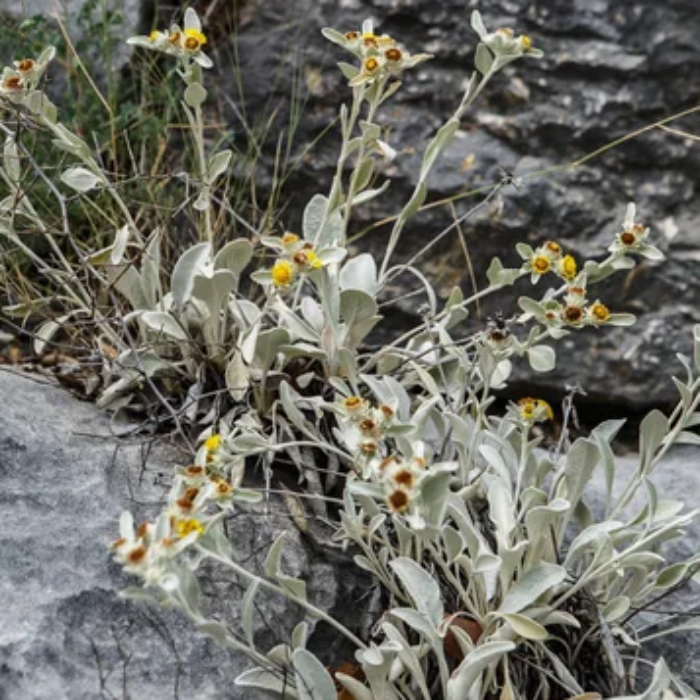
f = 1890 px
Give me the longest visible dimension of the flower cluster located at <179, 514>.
It comes to about 6.1 centimeters.
